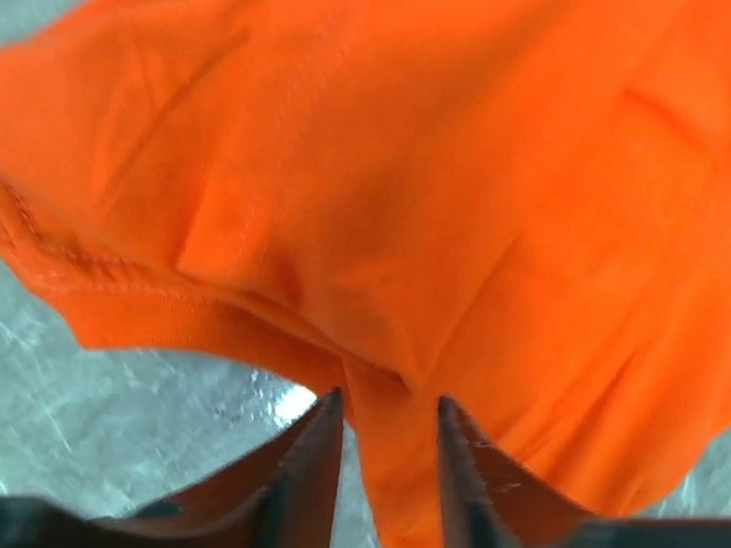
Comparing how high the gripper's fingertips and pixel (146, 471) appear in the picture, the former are higher.
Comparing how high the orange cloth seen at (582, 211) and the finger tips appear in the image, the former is higher.
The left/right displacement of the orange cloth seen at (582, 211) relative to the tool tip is 5.8 cm right.
